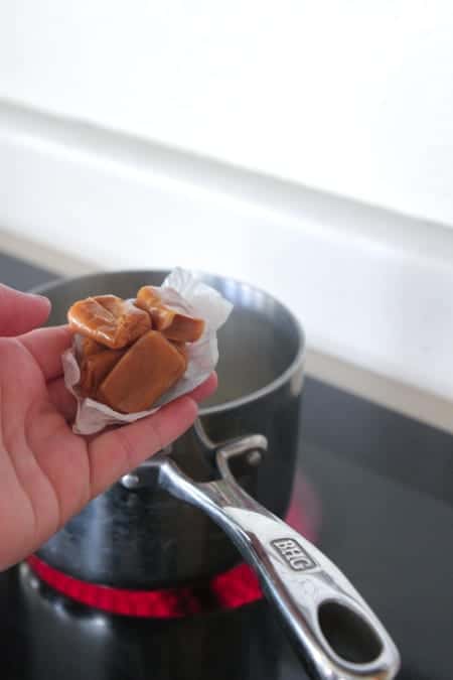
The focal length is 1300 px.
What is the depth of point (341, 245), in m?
0.908
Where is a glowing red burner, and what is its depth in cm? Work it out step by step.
Location: (186, 596)
Edge pixels: (63, 594), (315, 538)
Span in the image = sqrt((315 - 63)**2 + (594 - 538)**2) = 258 px
True span ~ 15.2 cm
Distance = focal length * true span / span in the image = 1300 * 15.2 / 258 = 76.6 cm
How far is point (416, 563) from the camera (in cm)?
78.5
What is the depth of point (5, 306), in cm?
71.4
